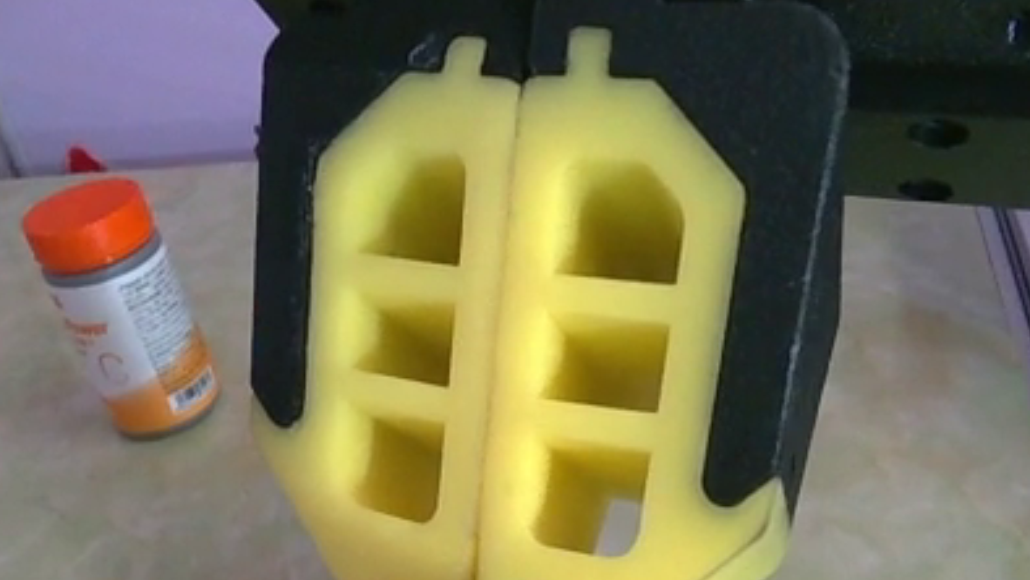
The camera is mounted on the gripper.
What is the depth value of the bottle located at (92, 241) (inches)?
16.5 in
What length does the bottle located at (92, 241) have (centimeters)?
11.6 cm
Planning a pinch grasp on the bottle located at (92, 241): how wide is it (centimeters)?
5.2 cm
